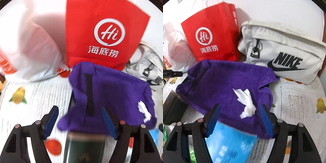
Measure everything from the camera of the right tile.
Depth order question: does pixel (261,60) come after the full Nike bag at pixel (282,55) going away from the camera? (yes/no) Yes
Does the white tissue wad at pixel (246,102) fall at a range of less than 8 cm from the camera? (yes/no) No
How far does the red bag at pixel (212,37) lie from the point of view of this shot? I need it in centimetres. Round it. 24 cm.
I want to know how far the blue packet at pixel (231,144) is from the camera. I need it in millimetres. 96 mm or so.
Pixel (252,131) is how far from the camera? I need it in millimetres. That's 128 mm.
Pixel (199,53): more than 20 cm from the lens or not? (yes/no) Yes
